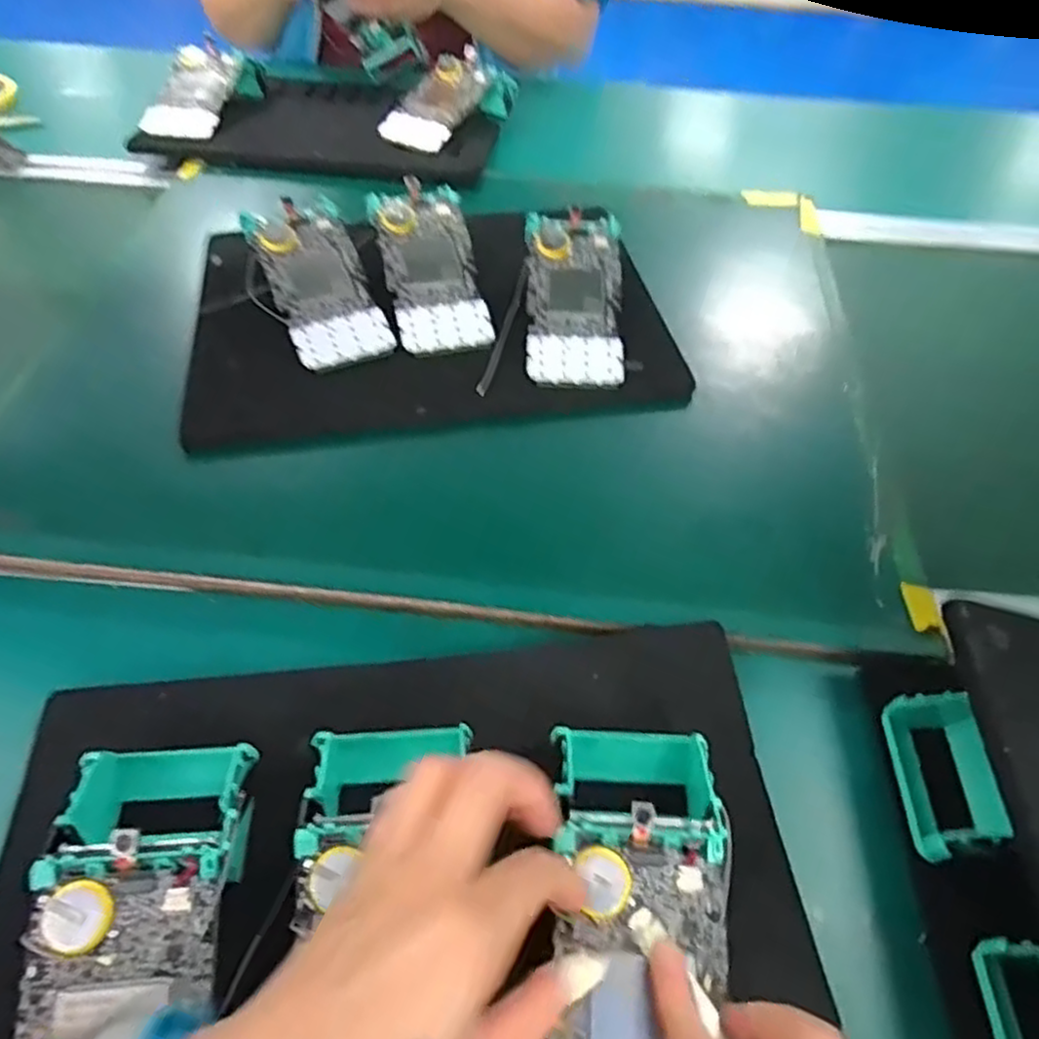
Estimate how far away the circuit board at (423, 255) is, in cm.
53.0
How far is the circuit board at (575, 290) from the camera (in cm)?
51.1
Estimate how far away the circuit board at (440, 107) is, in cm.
73.7
